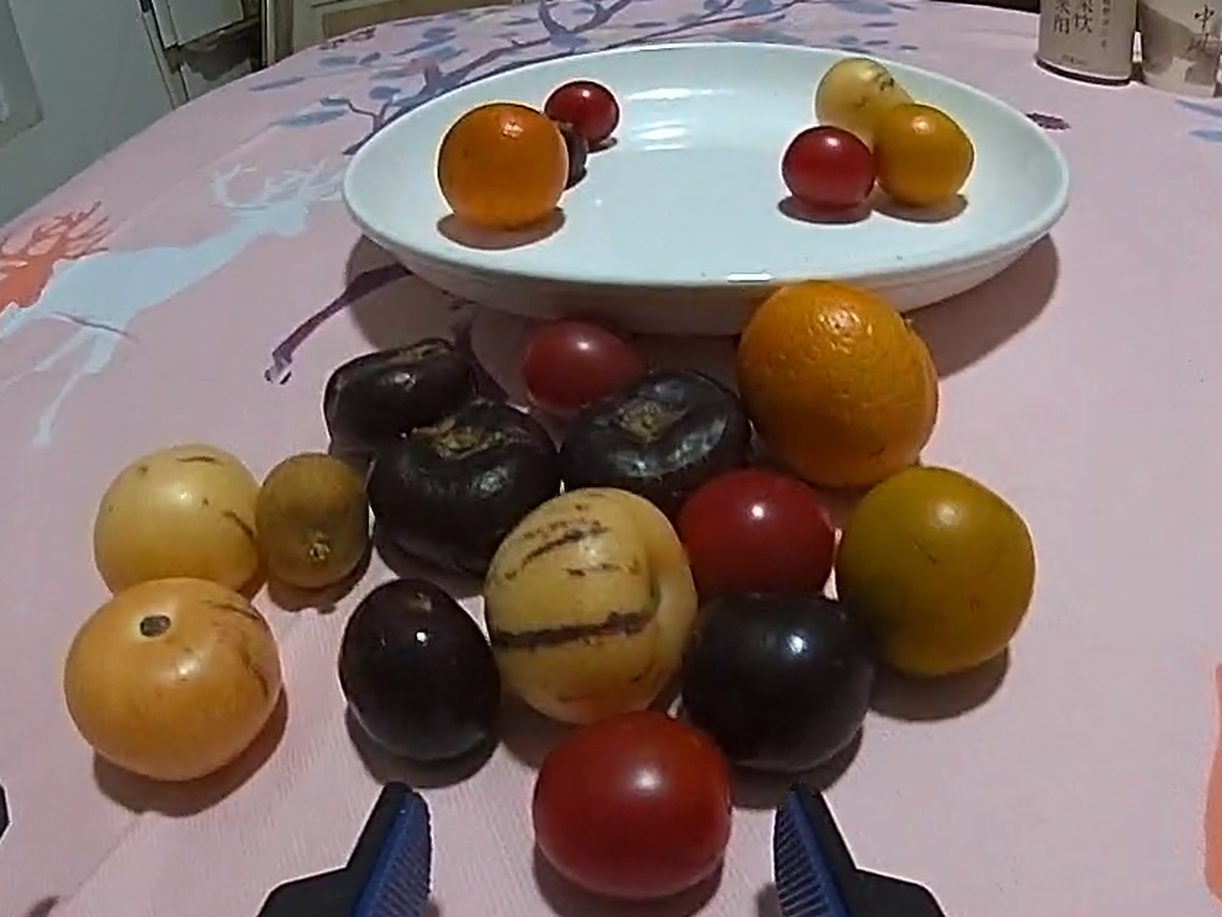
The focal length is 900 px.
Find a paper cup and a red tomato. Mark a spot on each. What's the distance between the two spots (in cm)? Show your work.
Paper cup: at (1180, 26), depth ≈ 40.2 cm
Red tomato: at (633, 804), depth ≈ 12.7 cm
Offset across the image ≈ 52.4 cm
Depth offset = 40.2 − 12.7 = 27.5 cm
Straight-line distance = √(offset across the image² + depth offset²) = √(52.4² + 27.5²) = 59.2 cm
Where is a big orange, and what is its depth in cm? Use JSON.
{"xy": [837, 381], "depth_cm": 17.7}
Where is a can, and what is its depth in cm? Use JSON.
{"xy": [1090, 9], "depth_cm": 41.5}
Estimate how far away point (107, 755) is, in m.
0.151
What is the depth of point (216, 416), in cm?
25.5
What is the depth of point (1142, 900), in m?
0.124
